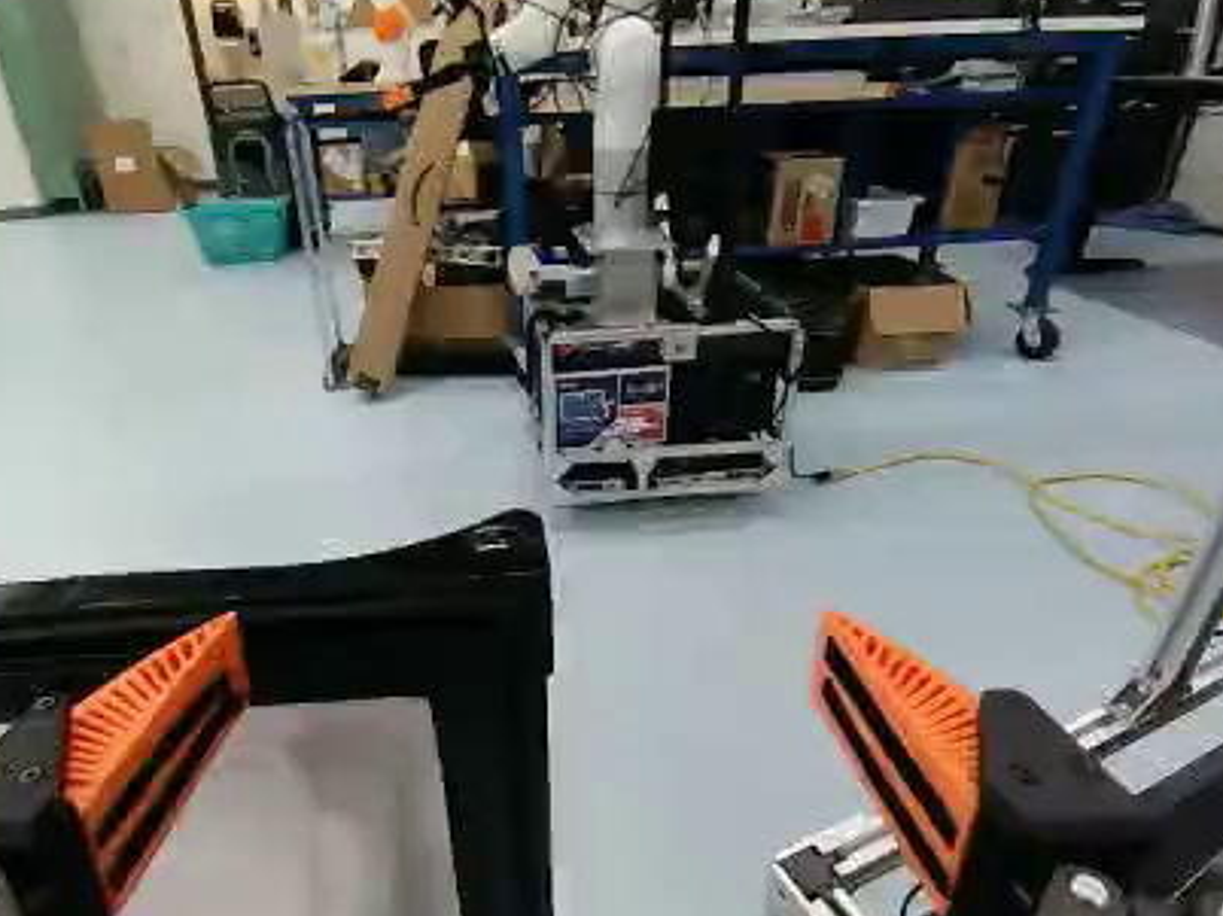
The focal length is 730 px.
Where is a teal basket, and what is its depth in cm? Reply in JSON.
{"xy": [238, 229], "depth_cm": 397.0}
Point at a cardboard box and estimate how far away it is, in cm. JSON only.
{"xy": [984, 153], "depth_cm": 222.6}
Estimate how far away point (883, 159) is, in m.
2.37
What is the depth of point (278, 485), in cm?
189.7
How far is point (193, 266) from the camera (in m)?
4.03
